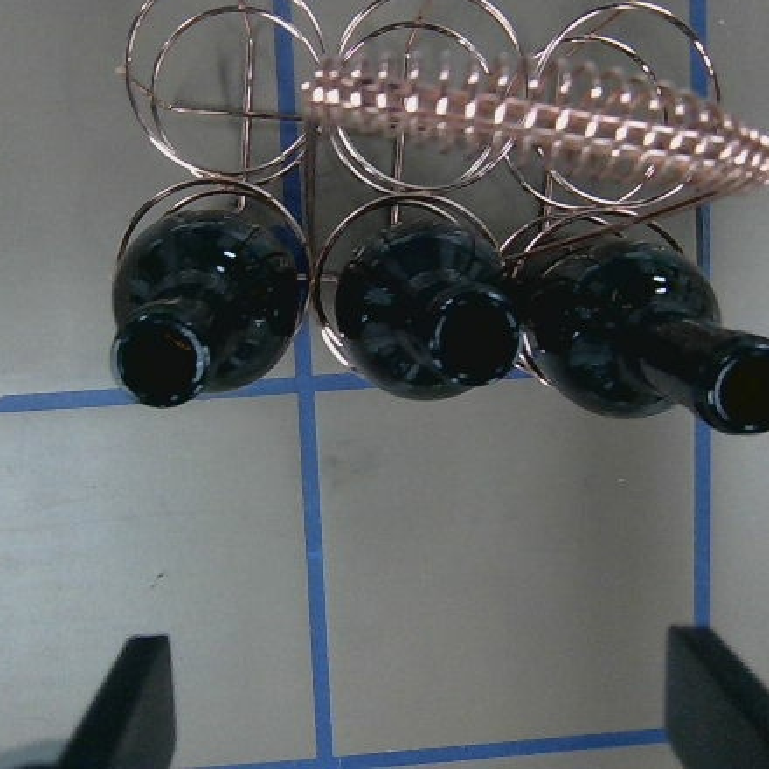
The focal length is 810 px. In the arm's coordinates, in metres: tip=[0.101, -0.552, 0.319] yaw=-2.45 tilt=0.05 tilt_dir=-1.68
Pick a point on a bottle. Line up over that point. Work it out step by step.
Bottle: at (619, 315)
Where the gripper would land: (355, 419)
Gap right in the picture ~ 0.091 m
Gap up in the picture ~ 0.062 m
Picture right, in the arm's axes = (cos(yaw), sin(yaw)) = (cos(-2.45), sin(-2.45)) = (-0.770, -0.638)
Picture up, in the arm's axes = (-sin(yaw), cos(yaw)) = (0.638, -0.770)
Move = gap right * picture right + gap up * picture up = 0.091 * (-0.770, -0.638) + 0.062 * (0.638, -0.770) = (-0.031, -0.106) m
Goal = tip + move = (0.101, -0.552) + (-0.031, -0.106) = (0.070, -0.658) m
Distance to move = sqrt((-0.031)**2 + (-0.106)**2) = 0.110 m
Already lined up (within 0.02 m)? 0.110 >= 0.02, so no
